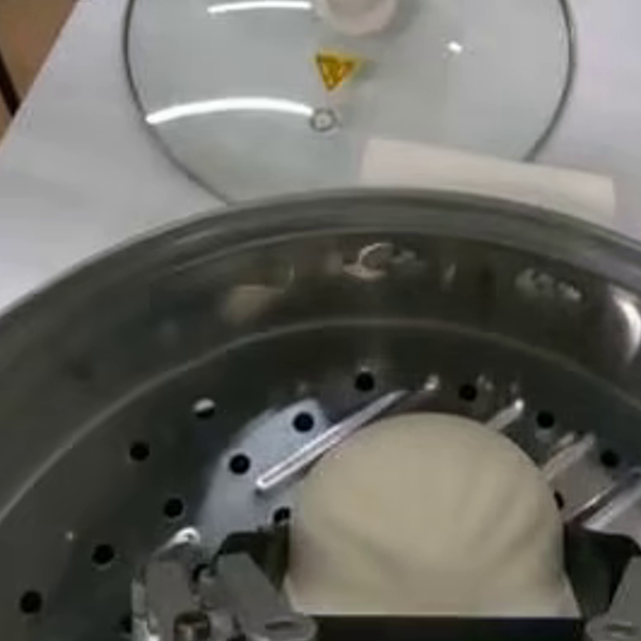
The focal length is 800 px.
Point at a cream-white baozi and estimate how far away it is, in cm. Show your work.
Location: (430, 512)
Edge pixels: (292, 514), (560, 514)
Size in the image = 560 - 292 = 268 px
True size ~ 7.8 cm
Distance from the camera = focal length * true size / size in the image = 800 * 7.8 / 268 = 23.3 cm
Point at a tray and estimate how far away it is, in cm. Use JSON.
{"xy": [95, 606], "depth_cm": 23.9}
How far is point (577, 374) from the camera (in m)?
0.267
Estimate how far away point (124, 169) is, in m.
0.467
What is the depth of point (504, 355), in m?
0.271
